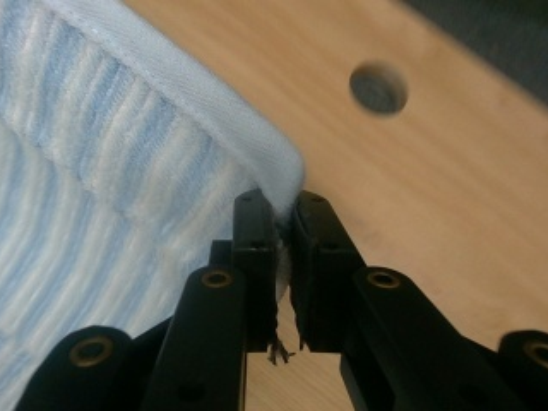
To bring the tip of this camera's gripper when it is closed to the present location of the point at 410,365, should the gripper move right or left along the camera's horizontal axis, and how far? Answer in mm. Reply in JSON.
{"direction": "right", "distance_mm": 20}

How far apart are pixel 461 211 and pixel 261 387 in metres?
0.202

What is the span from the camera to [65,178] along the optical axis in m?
0.227

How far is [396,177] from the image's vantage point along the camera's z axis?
11.77 inches

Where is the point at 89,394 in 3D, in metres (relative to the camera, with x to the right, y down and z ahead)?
(-0.025, 0.025, 0.048)

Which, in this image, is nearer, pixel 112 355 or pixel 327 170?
pixel 112 355

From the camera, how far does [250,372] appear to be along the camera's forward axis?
23.6 cm

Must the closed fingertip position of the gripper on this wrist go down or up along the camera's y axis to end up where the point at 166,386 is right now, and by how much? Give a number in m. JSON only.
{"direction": "down", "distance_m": 0.017}

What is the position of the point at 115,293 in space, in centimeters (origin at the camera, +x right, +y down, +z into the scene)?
(-10.0, 5.6, 22.6)

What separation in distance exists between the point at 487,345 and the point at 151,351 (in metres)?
0.286

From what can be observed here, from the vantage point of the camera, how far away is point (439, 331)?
0.060m

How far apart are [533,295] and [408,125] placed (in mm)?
159

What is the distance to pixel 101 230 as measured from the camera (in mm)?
229

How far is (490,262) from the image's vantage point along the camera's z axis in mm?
297

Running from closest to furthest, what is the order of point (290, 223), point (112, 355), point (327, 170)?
1. point (112, 355)
2. point (290, 223)
3. point (327, 170)

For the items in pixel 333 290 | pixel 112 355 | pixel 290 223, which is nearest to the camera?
pixel 112 355

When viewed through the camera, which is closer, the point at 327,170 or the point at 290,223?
the point at 290,223

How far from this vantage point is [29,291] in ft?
0.716

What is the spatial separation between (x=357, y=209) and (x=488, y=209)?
0.111m

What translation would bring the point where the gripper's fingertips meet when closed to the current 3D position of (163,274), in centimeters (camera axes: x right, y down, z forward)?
(-6.7, 3.7, 11.3)

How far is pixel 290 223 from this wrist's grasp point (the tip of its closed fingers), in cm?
0.9

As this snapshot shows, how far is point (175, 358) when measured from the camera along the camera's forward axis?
5.2cm

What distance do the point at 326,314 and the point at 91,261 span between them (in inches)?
7.67

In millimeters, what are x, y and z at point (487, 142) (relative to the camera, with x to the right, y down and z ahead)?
(178, -53, 329)

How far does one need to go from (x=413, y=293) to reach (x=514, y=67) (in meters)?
0.391

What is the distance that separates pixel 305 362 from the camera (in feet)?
0.808

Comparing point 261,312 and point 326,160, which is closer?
point 261,312
